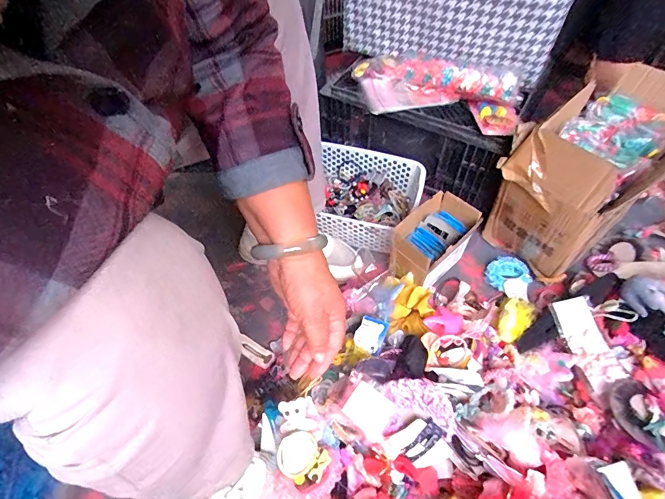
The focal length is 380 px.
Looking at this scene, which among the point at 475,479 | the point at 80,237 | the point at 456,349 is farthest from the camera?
the point at 456,349

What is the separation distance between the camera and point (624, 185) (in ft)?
1.896

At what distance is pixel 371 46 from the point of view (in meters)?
0.822

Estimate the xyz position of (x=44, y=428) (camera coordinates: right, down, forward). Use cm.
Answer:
(-14.6, 9.1, 19.2)

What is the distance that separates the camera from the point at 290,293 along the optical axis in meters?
0.356

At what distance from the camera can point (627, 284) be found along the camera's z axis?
0.621m

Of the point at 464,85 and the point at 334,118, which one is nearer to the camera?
the point at 464,85

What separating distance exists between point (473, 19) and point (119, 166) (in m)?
0.739

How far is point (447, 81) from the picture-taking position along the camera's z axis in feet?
2.357

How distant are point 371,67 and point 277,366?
59.6cm

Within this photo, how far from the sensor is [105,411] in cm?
18.9

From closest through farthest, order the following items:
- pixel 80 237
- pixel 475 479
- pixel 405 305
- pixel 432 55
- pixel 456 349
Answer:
pixel 80 237
pixel 475 479
pixel 456 349
pixel 405 305
pixel 432 55

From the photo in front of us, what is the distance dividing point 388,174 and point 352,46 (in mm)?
298

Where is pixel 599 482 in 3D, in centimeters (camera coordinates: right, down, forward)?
(29.5, 25.8, 41.9)

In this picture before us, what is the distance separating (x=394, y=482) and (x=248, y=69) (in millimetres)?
494

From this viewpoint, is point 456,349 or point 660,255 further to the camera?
point 660,255

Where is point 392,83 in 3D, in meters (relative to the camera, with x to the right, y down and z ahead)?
(0.120, -0.333, 0.760)

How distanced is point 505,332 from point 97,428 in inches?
22.73

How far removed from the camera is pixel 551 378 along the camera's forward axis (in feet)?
1.908

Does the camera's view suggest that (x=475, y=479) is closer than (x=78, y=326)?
No

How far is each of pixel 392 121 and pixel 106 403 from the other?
2.322 ft

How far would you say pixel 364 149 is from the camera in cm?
81.5

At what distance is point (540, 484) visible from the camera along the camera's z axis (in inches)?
17.42
